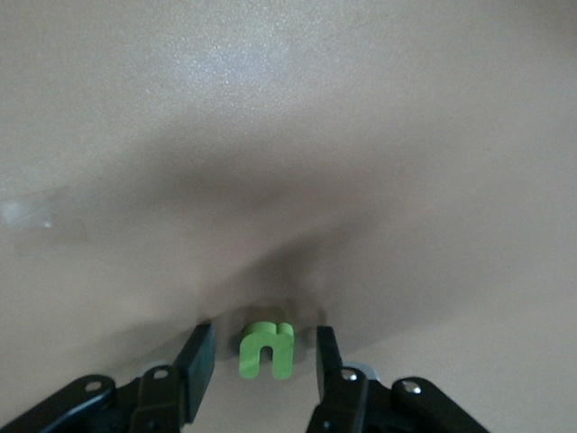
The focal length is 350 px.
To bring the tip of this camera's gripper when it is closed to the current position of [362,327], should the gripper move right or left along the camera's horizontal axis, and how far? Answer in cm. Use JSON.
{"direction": "right", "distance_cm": 4.3}

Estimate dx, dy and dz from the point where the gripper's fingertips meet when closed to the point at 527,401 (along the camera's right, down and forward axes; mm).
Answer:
(128, 31, 7)

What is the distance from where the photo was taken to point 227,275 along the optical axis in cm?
14.7

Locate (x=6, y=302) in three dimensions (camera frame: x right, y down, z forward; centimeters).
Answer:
(-12.0, 3.6, 14.6)

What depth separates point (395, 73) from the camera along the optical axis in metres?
0.129

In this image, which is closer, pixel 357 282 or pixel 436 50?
pixel 436 50

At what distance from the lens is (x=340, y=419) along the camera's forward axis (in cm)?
8.8

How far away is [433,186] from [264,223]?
2.75 inches

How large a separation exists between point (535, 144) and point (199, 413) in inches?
7.43

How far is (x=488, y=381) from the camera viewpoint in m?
0.167

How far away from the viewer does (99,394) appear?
4.06 inches

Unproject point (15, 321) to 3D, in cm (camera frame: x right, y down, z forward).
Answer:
(-11.8, 4.4, 14.8)

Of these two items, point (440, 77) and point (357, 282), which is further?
point (357, 282)

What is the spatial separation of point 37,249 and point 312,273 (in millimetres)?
113

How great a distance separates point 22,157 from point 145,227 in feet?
0.169

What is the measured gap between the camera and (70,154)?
0.132 meters

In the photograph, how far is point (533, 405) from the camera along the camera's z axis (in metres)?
0.171

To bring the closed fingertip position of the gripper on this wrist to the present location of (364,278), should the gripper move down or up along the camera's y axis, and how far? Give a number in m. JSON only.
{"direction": "up", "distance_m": 0.034}

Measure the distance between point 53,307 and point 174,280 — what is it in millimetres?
54

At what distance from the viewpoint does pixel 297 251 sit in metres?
0.145

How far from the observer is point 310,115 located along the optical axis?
131 mm

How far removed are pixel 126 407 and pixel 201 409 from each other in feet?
0.220

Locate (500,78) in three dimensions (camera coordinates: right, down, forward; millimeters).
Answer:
(79, -53, 131)

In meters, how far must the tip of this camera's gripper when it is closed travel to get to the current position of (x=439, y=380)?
0.084

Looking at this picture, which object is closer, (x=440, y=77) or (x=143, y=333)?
(x=440, y=77)
